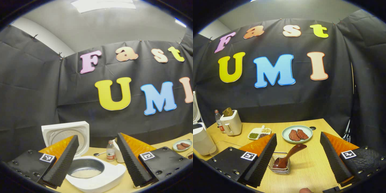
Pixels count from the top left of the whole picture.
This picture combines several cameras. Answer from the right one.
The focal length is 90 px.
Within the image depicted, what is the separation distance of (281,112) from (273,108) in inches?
2.99

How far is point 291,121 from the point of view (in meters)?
0.719

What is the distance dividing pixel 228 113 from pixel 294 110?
53.8 centimetres

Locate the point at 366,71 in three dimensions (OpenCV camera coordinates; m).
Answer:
(0.664, -0.257, 0.503)

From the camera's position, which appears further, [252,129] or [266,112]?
[266,112]

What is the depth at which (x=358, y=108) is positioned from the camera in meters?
0.616

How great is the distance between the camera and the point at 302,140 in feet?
1.412

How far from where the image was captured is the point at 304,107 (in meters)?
0.709

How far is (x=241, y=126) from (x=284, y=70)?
640 mm

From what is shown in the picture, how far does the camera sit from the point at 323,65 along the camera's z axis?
2.221ft

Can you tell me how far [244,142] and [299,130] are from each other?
1.259 ft

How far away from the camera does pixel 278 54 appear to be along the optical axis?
664 millimetres

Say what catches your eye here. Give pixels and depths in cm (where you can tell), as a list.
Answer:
- wire chopstick holder (280,166)
- white toaster (231,124): 47.4 cm
- dark wooden spoon (289,154)
- cooker (198,138)
- bottle (217,119)

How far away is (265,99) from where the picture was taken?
697mm

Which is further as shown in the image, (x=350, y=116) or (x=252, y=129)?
(x=350, y=116)

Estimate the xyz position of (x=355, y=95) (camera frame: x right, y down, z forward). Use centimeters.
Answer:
(63.4, -1.4, 65.4)

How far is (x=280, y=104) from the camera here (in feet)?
2.308
